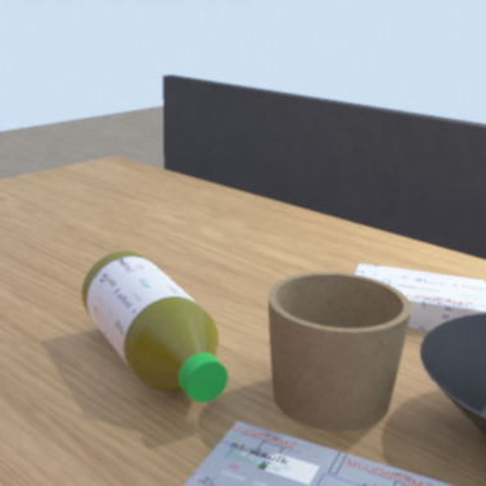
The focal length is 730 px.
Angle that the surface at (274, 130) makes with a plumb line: 0 deg
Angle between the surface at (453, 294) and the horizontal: 0 deg
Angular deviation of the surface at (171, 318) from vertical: 56 deg
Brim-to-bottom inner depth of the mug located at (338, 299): 6.9 centimetres
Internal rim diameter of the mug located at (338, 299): 8.6 centimetres
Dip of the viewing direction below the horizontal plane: 21 deg
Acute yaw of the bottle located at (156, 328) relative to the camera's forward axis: 30 deg
